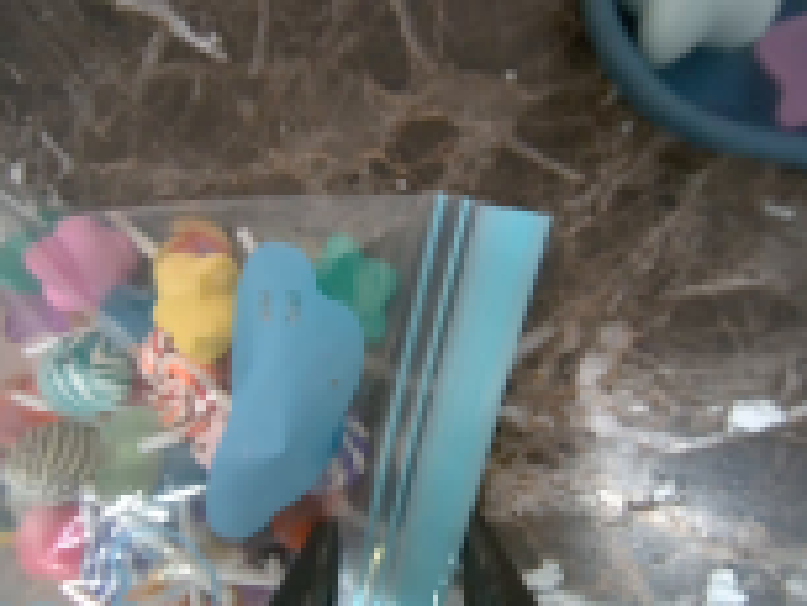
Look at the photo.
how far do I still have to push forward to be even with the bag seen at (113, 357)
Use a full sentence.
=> To be level with the bag seen at (113, 357), the gripper must still advance 17 mm.
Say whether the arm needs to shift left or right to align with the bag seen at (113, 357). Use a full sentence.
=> Compared with the jaws, the bag seen at (113, 357) is off to the left.
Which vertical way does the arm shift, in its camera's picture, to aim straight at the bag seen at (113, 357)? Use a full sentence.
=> To line up on the bag seen at (113, 357), the camera view shows the gripper should go up.
